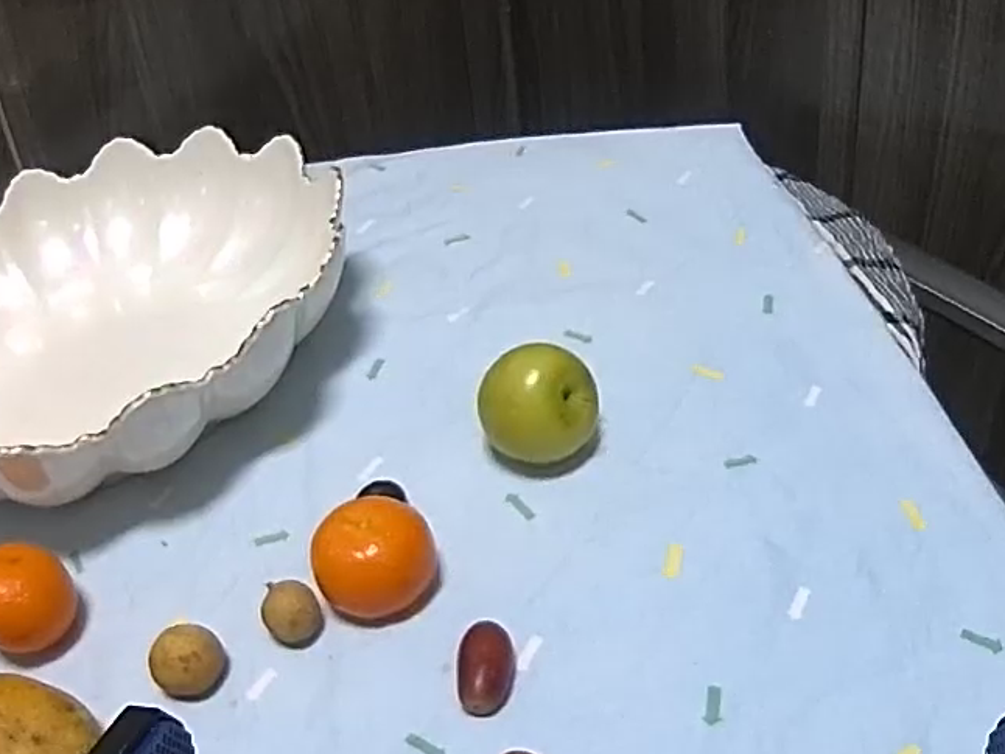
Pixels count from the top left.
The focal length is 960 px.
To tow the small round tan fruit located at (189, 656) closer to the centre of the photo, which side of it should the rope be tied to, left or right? right
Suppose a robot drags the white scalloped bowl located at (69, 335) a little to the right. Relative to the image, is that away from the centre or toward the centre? toward the centre
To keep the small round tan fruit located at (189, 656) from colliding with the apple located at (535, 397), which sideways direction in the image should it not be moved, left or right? right
